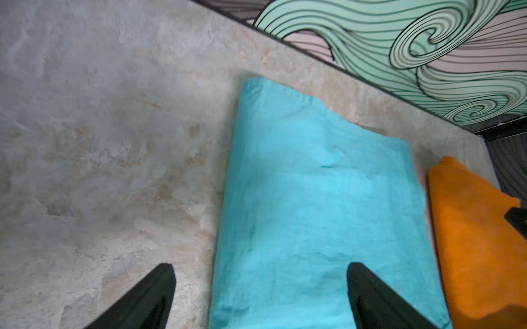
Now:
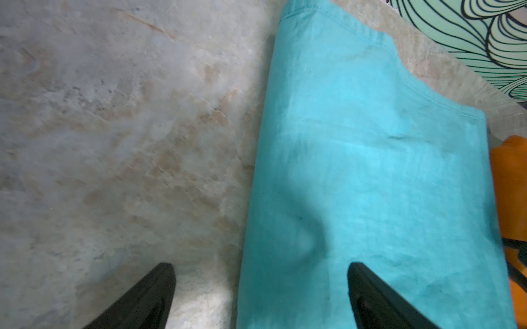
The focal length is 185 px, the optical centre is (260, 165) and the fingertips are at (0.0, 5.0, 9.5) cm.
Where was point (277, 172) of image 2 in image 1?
[237, 196]
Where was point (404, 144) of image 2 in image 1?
[333, 170]
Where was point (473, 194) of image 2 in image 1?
[402, 205]
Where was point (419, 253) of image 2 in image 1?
[353, 251]
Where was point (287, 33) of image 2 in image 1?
[244, 102]
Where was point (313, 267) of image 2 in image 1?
[264, 262]
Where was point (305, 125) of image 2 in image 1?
[256, 163]
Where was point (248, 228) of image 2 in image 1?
[219, 237]
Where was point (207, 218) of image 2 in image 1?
[190, 231]
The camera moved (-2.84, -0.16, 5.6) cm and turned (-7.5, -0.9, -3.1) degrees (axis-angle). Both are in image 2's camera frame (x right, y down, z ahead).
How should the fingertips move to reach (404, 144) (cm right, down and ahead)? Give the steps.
In image 1: (333, 170)
Lens distortion: small
Corrected for the turn = (333, 170) rotated by (7.5, 0.9, 3.1) degrees = (337, 150)
Parallax in x = 337 - 404 = -67 px
Pixels from centre = 337 - 260 = 77 px
Depth = (focal length · move right - pixels from centre · move ahead) / parallax = (185 · (-2.84) - 77 · 5.6) / (-67) = (-525.4 - 431.2) / (-67) = -956.6 / (-67) = 14.3 cm
Right of the camera = (x - centre x) · depth / focal length = (404 - 260) · 14.3 / 185 = 11.1 cm
Down from the camera = (y - centre y) · depth / focal length = (144 - 165) · 14.3 / 185 = -1.6 cm
Offset = (right, down, depth) - fingertips = (11.1, -1.6, 14.3) - (0.0, 5.0, 9.5) = (11.1, -6.6, 4.8) cm
Between the fingers? no
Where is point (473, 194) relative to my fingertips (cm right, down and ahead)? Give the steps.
In image 1: (402, 205)
Lens distortion: small
Corrected for the turn = (402, 205) rotated by (7.5, 0.9, 3.1) degrees = (402, 188)
Parallax in x = 402 - 473 = -71 px
Pixels from centre = 402 - 260 = 142 px
Depth = (focal length · move right - pixels from centre · move ahead) / parallax = (185 · (-2.84) - 142 · 5.6) / (-71) = (-525.4 - 795.2) / (-71) = -1320.6 / (-71) = 18.6 cm
Right of the camera ≈ 21.6 cm
Down from the camera ≈ 2.7 cm
Offset = (right, down, depth) - fingertips = (21.6, 2.7, 18.6) - (0.0, 5.0, 9.5) = (21.6, -2.3, 9.1) cm
Between the fingers? no
